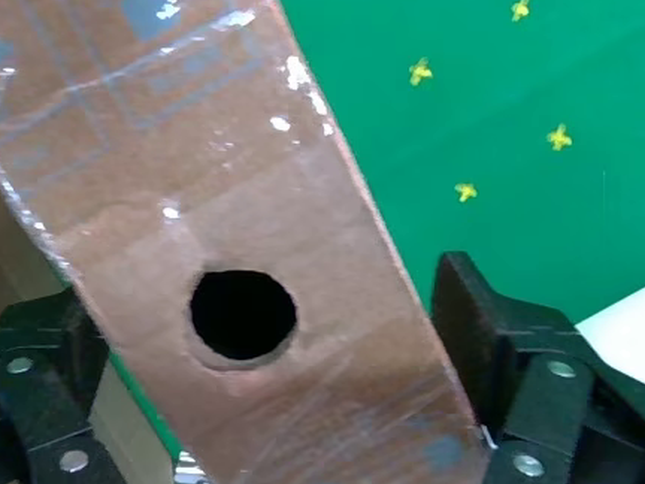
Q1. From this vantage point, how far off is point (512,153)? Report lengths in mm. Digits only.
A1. 390

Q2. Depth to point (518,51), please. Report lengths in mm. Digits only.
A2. 368

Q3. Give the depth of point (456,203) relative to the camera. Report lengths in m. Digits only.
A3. 0.390

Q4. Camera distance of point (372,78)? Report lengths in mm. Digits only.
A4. 347

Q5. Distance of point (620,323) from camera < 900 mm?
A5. yep

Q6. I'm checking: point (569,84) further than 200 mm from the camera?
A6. yep

